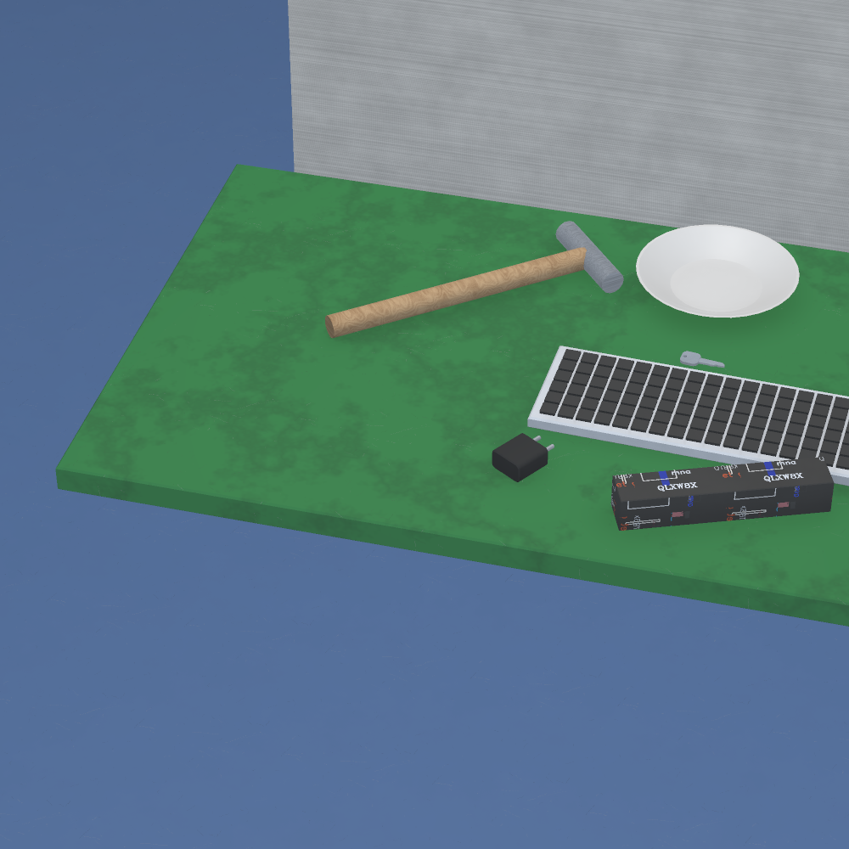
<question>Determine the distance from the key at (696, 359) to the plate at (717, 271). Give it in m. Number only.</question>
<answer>0.17</answer>
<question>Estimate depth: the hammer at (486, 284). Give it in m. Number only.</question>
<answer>2.81</answer>
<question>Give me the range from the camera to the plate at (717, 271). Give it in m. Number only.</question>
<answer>2.86</answer>
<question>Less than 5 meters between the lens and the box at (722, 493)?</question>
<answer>Yes</answer>
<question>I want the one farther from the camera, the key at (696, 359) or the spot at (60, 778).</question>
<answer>spot at (60, 778)</answer>
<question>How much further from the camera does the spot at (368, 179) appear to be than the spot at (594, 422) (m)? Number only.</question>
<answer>0.68</answer>
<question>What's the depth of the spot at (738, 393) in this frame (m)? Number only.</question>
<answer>2.67</answer>
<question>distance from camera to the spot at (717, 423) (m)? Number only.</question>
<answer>2.63</answer>
